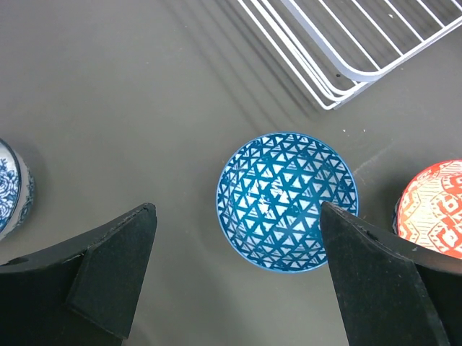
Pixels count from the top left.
Q: For a grab at the centre of this view, which way would the grab be too far relative to the orange flower-patterned bowl at <429, 223>, right or left?
A: left
Q: Someone sees this photo directly on a screen. Which half, right or left, should they look at to find the part of the orange flower-patterned bowl at <429, 223>?
A: right
